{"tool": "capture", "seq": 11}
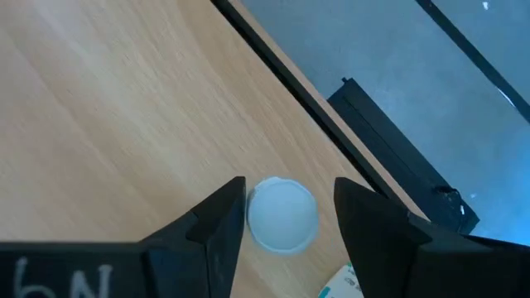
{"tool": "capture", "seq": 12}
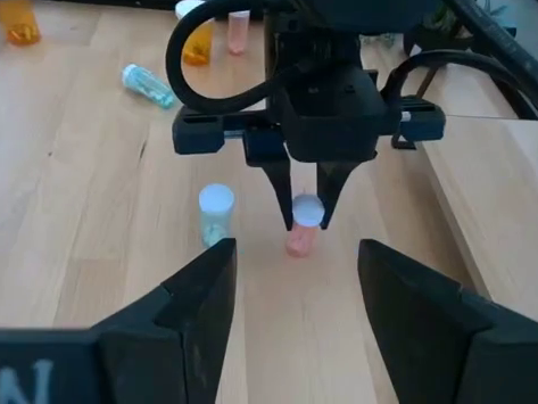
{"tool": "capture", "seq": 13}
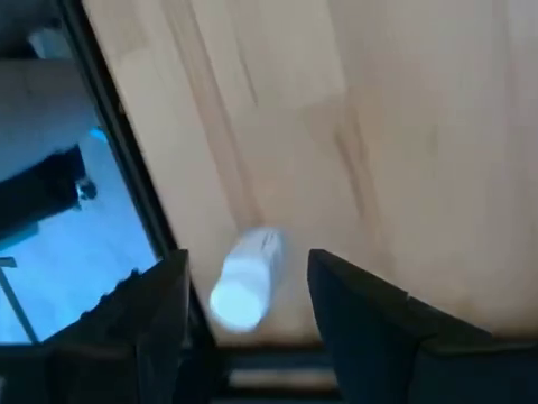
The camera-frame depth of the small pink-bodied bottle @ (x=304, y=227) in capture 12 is 28.8 cm.
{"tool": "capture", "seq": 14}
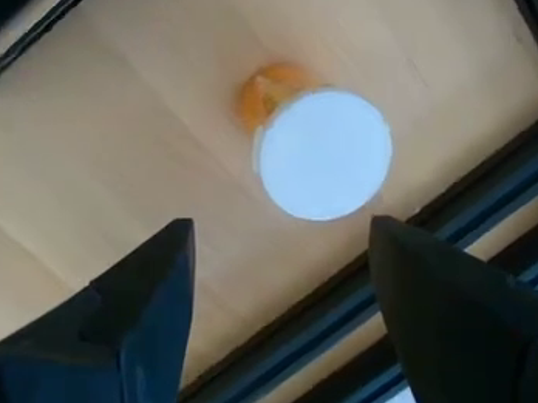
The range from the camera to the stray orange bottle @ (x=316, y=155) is 15.6 cm.
